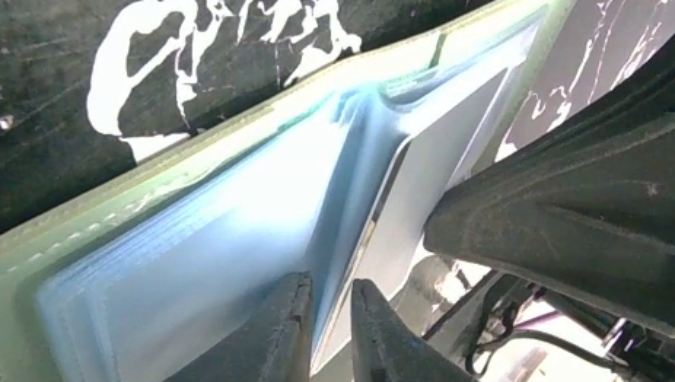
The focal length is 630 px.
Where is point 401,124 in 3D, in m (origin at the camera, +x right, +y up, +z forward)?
(0.014, 0.015, 0.141)

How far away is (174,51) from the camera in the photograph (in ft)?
0.297

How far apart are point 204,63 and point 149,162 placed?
1.8cm

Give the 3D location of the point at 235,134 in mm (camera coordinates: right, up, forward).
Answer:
(-17, 9, 106)

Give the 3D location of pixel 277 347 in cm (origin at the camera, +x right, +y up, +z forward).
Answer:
(-0.9, -2.4, 9.7)

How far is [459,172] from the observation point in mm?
191

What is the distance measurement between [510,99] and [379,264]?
0.064 meters

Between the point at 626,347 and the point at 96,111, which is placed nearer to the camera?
the point at 96,111

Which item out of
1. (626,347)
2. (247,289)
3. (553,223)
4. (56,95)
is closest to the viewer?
(56,95)

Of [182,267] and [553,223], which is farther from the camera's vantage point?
[553,223]

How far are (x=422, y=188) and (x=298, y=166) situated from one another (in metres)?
0.058

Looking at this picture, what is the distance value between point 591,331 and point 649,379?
0.049m

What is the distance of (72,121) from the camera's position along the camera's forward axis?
8.4 cm

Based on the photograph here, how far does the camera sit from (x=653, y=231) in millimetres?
164

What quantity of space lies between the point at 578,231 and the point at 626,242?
0.013 meters

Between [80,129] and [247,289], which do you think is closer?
[80,129]

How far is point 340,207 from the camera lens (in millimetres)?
148

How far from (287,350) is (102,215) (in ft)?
0.113

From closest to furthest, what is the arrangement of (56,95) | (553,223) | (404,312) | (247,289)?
1. (56,95)
2. (247,289)
3. (553,223)
4. (404,312)

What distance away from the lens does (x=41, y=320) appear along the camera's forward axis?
3.67 inches

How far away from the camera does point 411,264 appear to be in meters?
0.208

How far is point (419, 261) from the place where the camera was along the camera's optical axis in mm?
231

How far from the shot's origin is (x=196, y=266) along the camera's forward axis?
116 mm
